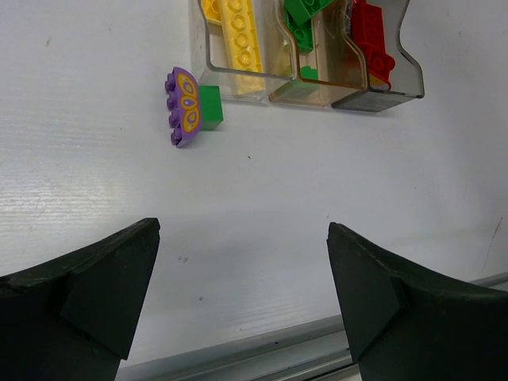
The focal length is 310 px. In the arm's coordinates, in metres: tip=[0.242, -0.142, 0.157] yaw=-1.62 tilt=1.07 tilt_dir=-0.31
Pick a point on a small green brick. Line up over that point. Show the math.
Small green brick: at (212, 115)
Spot straight below the gripper: (179, 230)
Offset right in the picture ~ 0.017 m
Offset up in the picture ~ 0.099 m
Picture right, in the arm's axes = (cos(yaw), sin(yaw)) = (cos(-1.62), sin(-1.62)) = (-0.049, -0.999)
Picture up, in the arm's axes = (-sin(yaw), cos(yaw)) = (0.999, -0.049)
Move = offset right * picture right + offset up * picture up = 0.017 * (-0.049, -0.999) + 0.099 * (0.999, -0.049) = (0.098, -0.022) m
New position = tip + move = (0.242, -0.142) + (0.098, -0.022) = (0.340, -0.164) m
Distance to move = sqrt(0.098**2 + (-0.022)**2) = 0.100 m
Lined up before moving (within 0.02 m)? 0.100 >= 0.02, so no
